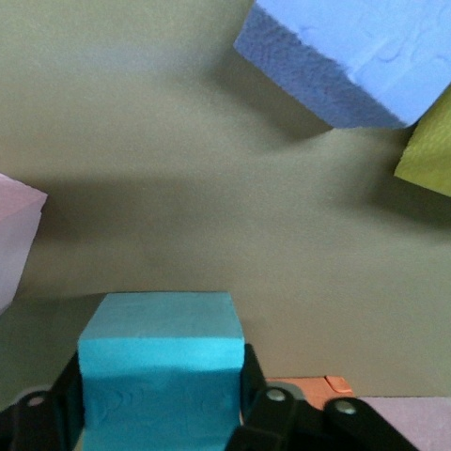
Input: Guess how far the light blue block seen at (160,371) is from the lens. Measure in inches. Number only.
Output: 5.1
